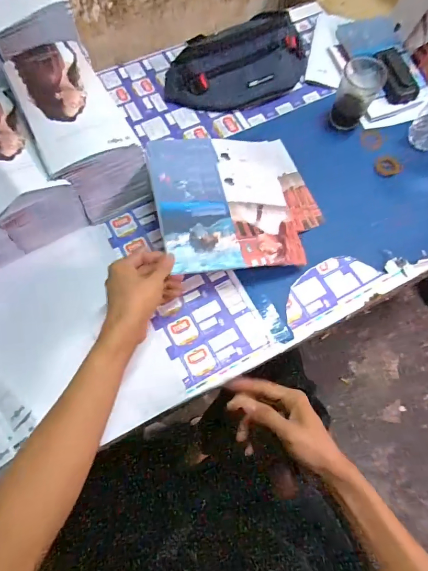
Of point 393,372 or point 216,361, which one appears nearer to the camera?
point 216,361

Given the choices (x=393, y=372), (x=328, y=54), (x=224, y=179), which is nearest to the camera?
(x=224, y=179)

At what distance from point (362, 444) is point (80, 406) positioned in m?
1.224

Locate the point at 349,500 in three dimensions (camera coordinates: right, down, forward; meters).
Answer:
(0.142, 0.227, 0.371)

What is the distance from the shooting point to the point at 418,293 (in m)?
1.402

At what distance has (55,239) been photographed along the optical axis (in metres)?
0.544

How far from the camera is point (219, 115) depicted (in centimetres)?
66.0

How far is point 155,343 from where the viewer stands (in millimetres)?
491

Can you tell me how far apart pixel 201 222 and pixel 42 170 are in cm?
21.1

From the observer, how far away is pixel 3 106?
486 millimetres

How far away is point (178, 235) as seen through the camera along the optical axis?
48.3cm

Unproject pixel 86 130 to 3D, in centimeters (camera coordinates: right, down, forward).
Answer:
(-16.0, -19.2, 45.6)

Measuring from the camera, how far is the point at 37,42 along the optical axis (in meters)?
0.482

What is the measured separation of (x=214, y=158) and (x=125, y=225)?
0.551 feet

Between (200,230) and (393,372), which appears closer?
(200,230)

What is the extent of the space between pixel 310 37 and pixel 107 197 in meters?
0.533

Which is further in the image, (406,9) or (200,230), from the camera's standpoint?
(406,9)

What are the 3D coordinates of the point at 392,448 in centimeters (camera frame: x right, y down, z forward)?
(61.8, 56.8, 124.1)

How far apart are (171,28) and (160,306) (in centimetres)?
59.7

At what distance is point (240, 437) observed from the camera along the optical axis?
41.8 centimetres

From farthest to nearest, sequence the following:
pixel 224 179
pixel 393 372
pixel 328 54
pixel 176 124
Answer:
pixel 393 372
pixel 328 54
pixel 176 124
pixel 224 179

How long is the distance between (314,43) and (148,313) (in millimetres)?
653

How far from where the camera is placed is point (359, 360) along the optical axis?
1.332 metres
